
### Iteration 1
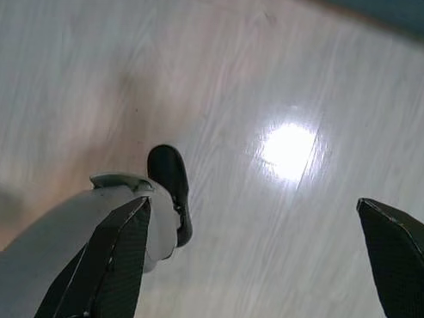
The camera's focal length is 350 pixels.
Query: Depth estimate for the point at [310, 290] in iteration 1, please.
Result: 26.0 inches
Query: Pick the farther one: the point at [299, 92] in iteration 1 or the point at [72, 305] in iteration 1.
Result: The point at [299, 92] in iteration 1

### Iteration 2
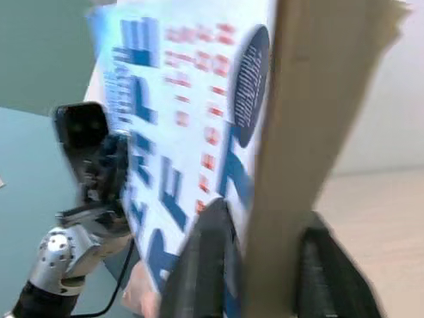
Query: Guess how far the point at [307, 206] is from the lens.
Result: 3.1 inches
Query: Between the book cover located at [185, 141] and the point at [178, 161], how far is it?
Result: 0.6 inches
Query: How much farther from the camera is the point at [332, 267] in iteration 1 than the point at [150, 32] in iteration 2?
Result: 19.0 inches

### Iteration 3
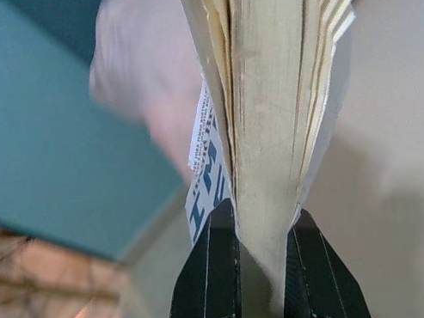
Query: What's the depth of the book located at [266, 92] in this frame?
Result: 3.0 inches
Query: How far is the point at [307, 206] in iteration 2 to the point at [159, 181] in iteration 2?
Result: 4.9 inches
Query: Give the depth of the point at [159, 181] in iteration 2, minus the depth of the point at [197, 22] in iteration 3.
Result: 4.5 inches
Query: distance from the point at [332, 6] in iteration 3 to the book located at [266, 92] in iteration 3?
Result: 0.9 inches
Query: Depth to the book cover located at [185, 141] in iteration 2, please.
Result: 5.9 inches
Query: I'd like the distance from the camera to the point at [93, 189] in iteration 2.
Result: 11.3 inches
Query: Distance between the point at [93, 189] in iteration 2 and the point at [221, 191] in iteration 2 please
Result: 7.7 inches
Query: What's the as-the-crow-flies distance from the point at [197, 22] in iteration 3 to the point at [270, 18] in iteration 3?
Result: 0.6 inches
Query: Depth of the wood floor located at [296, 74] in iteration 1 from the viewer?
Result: 23.9 inches
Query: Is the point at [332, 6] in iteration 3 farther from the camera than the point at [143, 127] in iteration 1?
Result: No
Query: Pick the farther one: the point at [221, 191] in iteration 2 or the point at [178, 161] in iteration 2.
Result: The point at [178, 161] in iteration 2
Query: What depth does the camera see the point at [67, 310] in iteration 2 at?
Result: 14.6 inches
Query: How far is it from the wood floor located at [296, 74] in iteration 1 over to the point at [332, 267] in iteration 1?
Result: 14.3 inches
